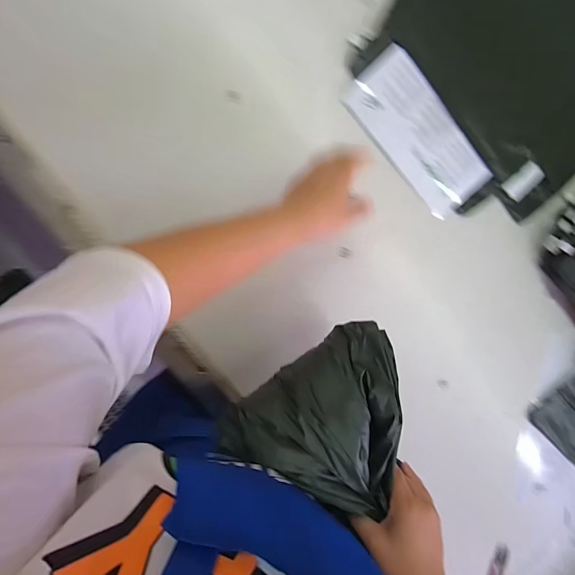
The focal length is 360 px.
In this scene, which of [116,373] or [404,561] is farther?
[404,561]

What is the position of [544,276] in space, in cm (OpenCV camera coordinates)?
(40.2, -1.5, 52.5)

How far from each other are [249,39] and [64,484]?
564 mm

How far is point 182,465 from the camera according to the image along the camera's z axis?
9.29 inches

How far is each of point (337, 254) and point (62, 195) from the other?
0.352 metres

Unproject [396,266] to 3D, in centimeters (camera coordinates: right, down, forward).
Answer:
(16.6, -2.9, 52.5)

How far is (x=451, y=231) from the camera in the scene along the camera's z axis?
517 mm

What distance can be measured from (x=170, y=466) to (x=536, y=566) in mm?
708

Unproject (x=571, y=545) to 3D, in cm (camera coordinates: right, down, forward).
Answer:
(50.9, 46.2, 55.9)

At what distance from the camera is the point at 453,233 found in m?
0.518

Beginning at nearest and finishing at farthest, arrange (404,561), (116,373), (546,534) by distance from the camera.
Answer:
(116,373) < (404,561) < (546,534)

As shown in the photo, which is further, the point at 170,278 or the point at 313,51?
the point at 313,51

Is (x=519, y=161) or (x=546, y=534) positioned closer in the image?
(x=519, y=161)

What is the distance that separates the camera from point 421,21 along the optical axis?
19.19 inches

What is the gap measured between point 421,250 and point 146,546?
18.82 inches

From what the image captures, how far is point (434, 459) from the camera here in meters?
0.559

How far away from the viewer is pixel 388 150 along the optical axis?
499 mm

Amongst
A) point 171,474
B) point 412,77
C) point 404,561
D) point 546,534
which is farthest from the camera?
point 546,534

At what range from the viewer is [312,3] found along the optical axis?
0.511 metres

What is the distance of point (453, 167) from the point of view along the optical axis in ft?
1.636

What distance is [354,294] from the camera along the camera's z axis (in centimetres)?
52.1

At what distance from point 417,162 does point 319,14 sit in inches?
9.41

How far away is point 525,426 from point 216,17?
76.7 cm
